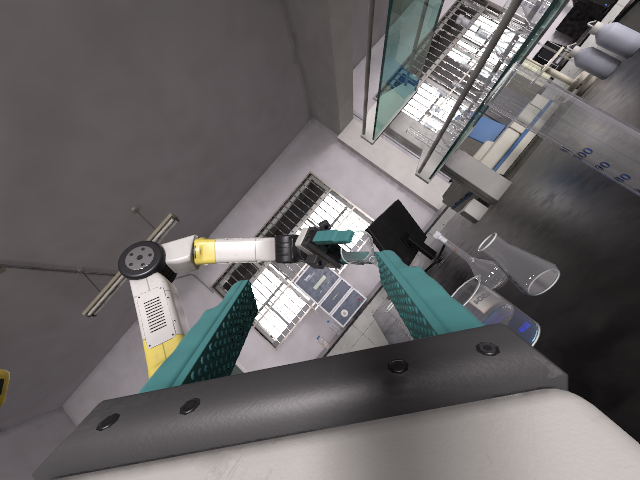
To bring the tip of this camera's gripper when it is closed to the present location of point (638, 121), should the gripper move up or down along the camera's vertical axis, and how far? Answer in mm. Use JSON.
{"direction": "up", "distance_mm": 268}

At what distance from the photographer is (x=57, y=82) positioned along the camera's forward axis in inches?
65.54

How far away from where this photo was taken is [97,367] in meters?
4.052

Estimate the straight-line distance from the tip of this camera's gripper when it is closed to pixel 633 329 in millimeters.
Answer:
315

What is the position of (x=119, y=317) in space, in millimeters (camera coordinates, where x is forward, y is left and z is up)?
(3717, 2749, -1063)

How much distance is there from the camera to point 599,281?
0.336 metres

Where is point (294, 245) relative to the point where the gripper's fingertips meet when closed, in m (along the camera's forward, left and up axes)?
(0.459, 0.058, 0.015)

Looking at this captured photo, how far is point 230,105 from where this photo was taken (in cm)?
283.8

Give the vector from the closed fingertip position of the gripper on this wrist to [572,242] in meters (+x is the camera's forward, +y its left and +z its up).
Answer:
(0.262, -0.418, 0.024)

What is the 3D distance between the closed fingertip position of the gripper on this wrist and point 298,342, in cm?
383.5

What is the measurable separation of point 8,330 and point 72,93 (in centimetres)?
232.2

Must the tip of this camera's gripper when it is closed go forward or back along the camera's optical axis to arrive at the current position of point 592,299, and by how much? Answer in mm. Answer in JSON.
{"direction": "forward", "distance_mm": 142}

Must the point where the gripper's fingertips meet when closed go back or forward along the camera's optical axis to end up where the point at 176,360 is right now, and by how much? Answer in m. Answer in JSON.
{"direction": "back", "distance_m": 0.079}

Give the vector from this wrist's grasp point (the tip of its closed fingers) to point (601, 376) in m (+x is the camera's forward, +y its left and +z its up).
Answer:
(0.069, -0.265, -0.099)

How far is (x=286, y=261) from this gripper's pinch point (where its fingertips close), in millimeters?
515

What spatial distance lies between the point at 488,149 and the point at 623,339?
1.418 m

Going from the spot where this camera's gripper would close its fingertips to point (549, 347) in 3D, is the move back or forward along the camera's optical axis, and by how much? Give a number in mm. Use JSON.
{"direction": "forward", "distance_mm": 147}

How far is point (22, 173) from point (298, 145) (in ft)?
10.173

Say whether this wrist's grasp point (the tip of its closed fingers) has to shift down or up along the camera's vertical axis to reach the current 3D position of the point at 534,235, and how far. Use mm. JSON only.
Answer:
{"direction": "up", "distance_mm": 38}

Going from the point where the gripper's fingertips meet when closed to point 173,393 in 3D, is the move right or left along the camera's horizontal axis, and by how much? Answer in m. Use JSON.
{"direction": "left", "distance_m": 0.035}
